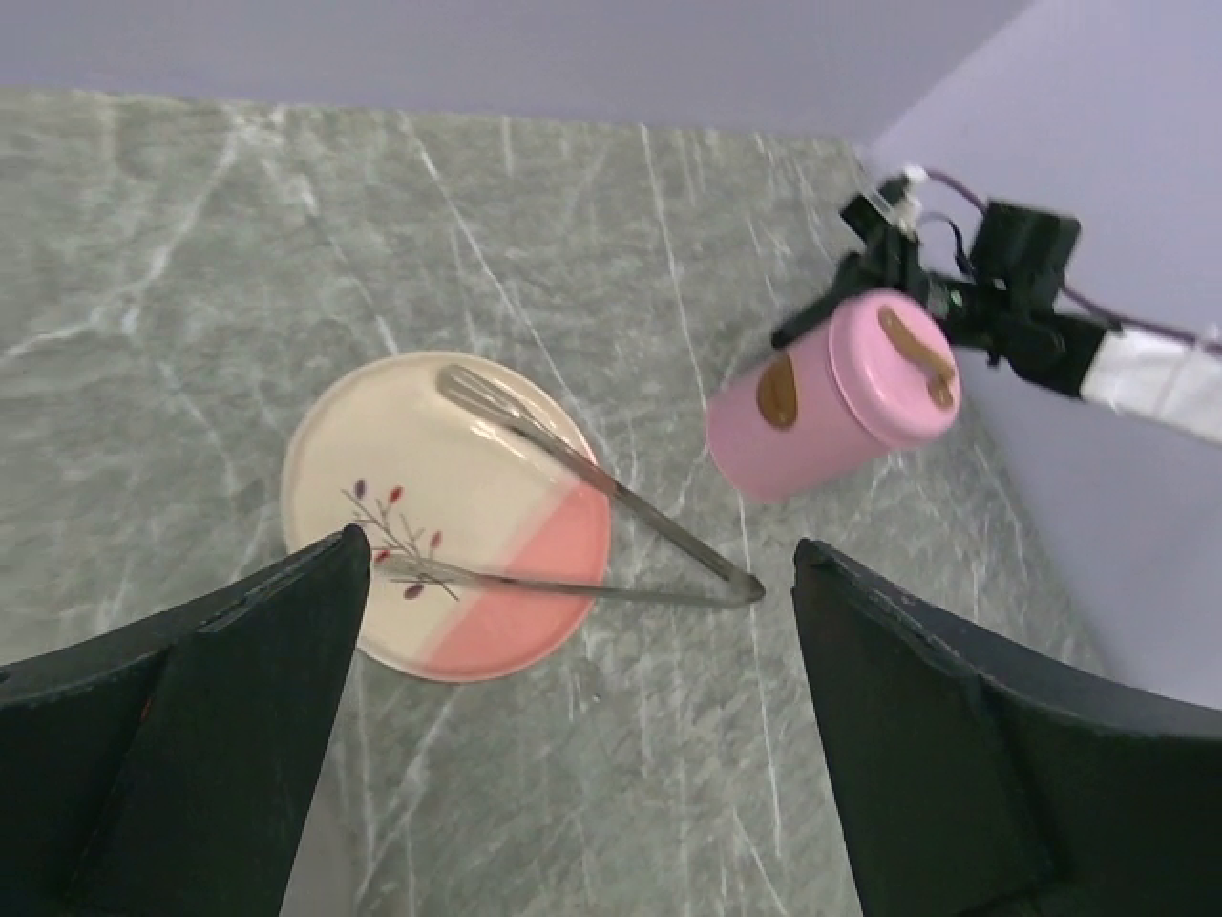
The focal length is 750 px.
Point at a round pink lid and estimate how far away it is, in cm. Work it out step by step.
Pixel: (884, 383)
Endpoints: (859, 296), (931, 440)
Size in the image = sqrt((931 - 859)**2 + (440 - 296)**2) = 161 px
Physical size ~ 11.3 cm
Depth = focal length * physical size / size in the image = 750 * 11.3 / 161 = 52.6 cm
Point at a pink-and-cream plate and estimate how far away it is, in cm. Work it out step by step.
Pixel: (443, 486)
Endpoints: (352, 373), (550, 651)
Size in the image = sqrt((550 - 352)**2 + (651 - 373)**2) = 341 px
Physical size ~ 20.9 cm
Depth = focal length * physical size / size in the image = 750 * 20.9 / 341 = 46.0 cm
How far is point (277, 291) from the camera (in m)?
0.460
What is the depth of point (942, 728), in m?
0.082
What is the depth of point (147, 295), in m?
0.419
